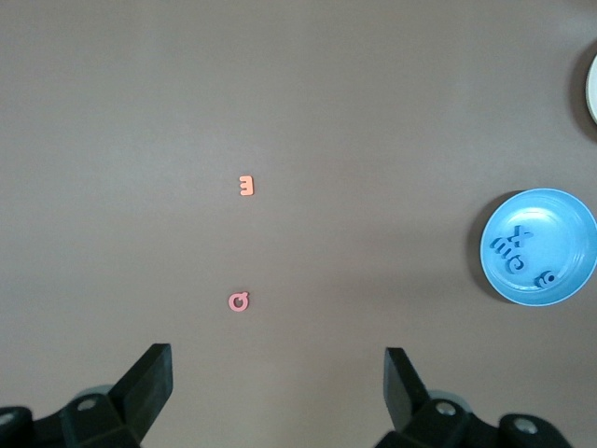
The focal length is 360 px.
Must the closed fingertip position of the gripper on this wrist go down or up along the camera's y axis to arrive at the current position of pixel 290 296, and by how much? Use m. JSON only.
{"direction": "down", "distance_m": 0.057}

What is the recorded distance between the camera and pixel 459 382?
0.641 metres

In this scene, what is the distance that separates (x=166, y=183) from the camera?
61.4 centimetres

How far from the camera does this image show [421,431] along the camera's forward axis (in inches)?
3.76

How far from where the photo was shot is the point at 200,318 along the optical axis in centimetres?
63.5

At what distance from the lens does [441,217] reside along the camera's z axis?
615mm

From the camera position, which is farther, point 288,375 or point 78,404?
point 288,375

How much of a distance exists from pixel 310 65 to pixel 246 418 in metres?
0.626

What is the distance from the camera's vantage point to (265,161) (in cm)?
60.9

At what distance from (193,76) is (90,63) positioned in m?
0.173

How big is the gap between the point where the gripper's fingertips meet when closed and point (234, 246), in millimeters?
472

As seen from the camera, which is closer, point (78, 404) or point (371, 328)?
point (78, 404)

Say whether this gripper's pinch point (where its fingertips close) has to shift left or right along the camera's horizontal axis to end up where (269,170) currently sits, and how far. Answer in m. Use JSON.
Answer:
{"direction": "left", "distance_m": 0.044}

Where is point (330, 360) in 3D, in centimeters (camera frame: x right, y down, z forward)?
(5.2, 23.5, 64.0)

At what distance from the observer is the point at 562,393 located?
2.105 feet

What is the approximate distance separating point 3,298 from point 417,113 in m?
0.787

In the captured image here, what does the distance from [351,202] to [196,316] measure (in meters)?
0.336

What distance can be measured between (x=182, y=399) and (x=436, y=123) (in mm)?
657

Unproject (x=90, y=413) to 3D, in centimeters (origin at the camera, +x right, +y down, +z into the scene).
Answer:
(-6.1, 5.4, 10.4)

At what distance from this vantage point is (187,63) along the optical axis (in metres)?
0.595

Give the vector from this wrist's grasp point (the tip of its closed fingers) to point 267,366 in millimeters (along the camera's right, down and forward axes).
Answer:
(-51, 184, 478)

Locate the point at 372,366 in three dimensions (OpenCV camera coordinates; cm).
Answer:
(12.6, 24.6, 64.0)

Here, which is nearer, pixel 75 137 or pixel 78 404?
pixel 78 404

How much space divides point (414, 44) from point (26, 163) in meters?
0.684

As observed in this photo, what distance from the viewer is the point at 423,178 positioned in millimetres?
609
